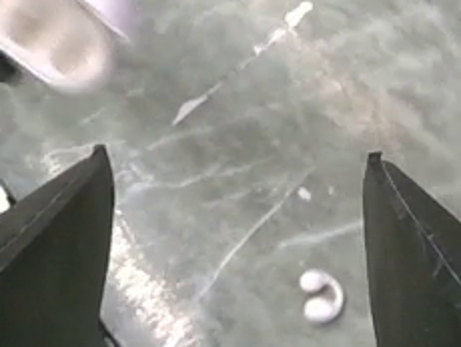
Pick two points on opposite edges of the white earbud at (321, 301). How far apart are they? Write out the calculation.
Real size ≈ 2.7 cm
Endpoints: (321, 271), (321, 323)
Size in the image = 323 - 271 = 52 px
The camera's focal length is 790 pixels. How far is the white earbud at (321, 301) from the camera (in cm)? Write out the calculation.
Distance from the camera = focal length × real size / size in the image = 790 × 2.7 / 52 = 41.0 cm
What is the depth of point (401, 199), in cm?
11.8
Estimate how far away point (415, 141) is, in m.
0.445
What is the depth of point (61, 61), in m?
0.227
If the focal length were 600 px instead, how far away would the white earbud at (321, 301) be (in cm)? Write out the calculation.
Distance from the camera = focal length × real size / size in the image = 600 × 2.7 / 52 = 31.2 cm
